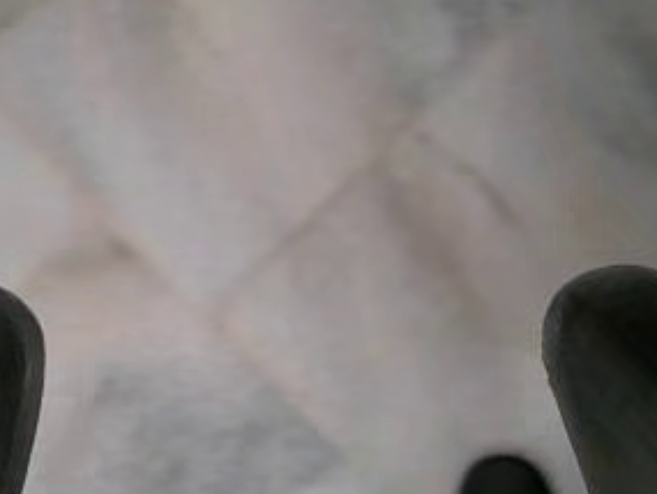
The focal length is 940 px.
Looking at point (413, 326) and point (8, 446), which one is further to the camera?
point (413, 326)

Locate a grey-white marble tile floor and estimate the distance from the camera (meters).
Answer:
(254,192), 0.669 meters

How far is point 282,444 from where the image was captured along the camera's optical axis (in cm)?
64.1

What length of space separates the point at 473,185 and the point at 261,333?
0.592 ft

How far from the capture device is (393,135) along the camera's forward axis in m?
0.68

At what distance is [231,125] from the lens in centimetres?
67.6

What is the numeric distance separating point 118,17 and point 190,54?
62mm

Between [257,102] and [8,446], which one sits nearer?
[8,446]

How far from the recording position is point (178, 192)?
0.67 m

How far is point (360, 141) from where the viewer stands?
674 mm

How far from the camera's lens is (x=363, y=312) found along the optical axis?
65.5cm

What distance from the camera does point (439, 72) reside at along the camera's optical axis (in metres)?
0.68

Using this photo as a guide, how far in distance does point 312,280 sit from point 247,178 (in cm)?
8.6

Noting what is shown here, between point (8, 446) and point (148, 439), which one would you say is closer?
point (8, 446)

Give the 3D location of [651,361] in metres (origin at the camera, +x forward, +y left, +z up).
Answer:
(0.087, -0.029, -0.010)

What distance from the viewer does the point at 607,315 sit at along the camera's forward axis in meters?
0.10

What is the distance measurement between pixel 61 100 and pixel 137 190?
3.55 inches

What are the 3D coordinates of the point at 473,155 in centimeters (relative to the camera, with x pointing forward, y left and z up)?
(67.3, -10.0, 6.3)
